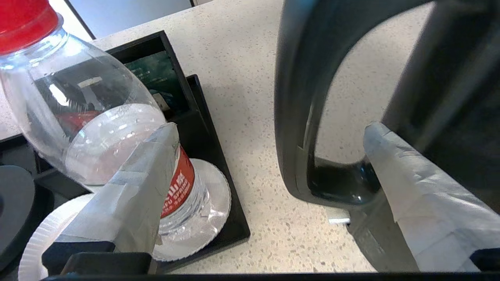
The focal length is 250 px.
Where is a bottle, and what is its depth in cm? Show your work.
Pixel: (87, 112)
Opposite edges: (19, 126), (97, 48)
Size in pixels = √((97 - 19)² + (126 - 48)²) = 110 px
Real size ≈ 5.0 cm
Distance = focal length · real size / size in pixels = 250 · 5.0 / 110 = 11.4 cm
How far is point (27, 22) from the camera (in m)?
0.090
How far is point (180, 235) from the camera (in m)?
0.218
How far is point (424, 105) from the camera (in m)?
0.101
